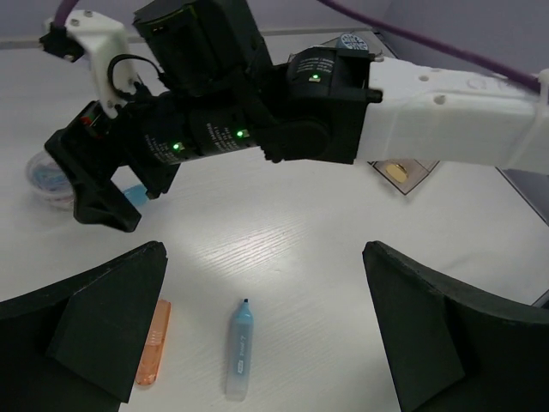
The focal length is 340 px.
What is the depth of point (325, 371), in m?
0.387
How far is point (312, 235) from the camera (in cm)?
47.9
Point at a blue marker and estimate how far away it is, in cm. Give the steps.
Location: (243, 319)
Edge pixels: (229, 349), (251, 350)
Span in pixels = √((251 − 229)² + (350 − 349)²) = 22 px
Physical span ≈ 2.3 cm
Distance = focal length × physical span / span in pixels = 340 × 2.3 / 22 = 35.5 cm
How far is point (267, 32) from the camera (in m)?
0.728
